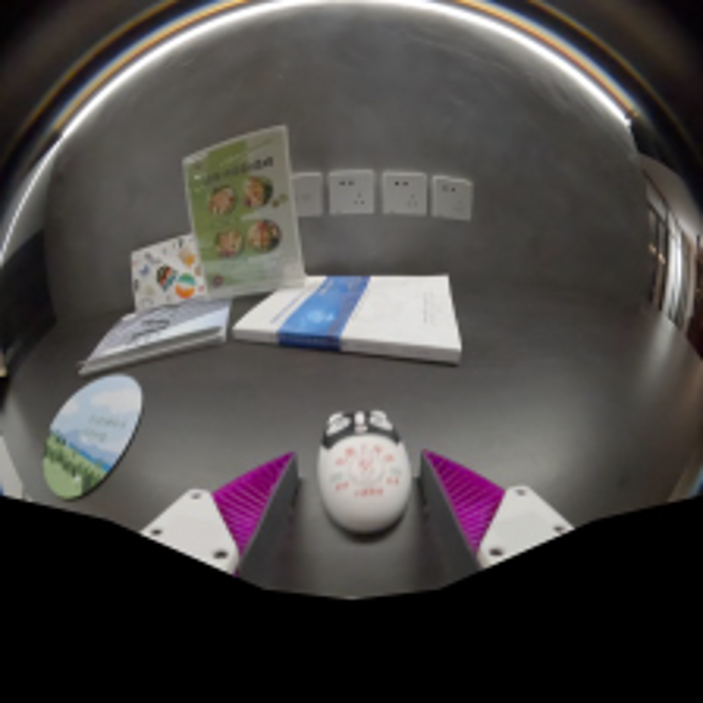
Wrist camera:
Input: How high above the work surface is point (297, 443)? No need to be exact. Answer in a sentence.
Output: Relative to the work surface, the height of point (297, 443) is 0 millimeters.
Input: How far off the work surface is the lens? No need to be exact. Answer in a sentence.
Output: The lens's height over the work surface is 175 millimeters.
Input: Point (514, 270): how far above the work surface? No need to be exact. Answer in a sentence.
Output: Relative to the work surface, the height of point (514, 270) is 41 millimeters.
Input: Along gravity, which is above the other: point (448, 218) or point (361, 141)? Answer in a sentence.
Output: Of point (448, 218) and point (361, 141), point (361, 141) is higher.
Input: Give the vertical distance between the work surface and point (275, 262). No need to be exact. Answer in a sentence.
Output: Point (275, 262) is 74 millimeters above the work surface.
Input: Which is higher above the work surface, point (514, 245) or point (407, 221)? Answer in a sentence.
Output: Of point (514, 245) and point (407, 221), point (407, 221) is higher.
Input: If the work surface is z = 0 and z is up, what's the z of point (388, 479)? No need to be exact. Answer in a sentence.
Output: Measured up from the work surface, point (388, 479) is at 32 millimeters.
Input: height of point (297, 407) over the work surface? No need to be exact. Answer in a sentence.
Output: Point (297, 407) is 0 millimeters above the work surface.
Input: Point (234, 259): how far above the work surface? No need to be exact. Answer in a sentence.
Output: Point (234, 259) is 88 millimeters above the work surface.
